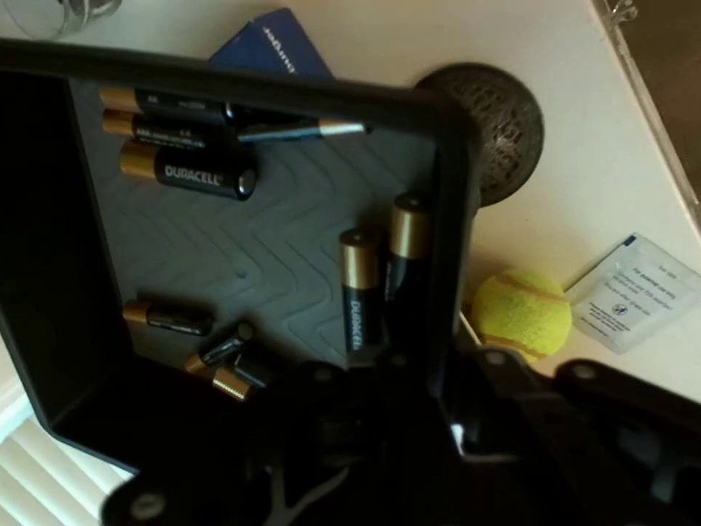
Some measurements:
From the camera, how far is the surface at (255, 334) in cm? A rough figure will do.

Approximately 22cm

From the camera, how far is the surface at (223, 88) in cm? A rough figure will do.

Approximately 12cm

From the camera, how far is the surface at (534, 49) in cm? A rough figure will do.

Approximately 31cm

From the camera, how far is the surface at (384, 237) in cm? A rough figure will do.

Approximately 17cm

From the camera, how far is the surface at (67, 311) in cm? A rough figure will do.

Approximately 22cm

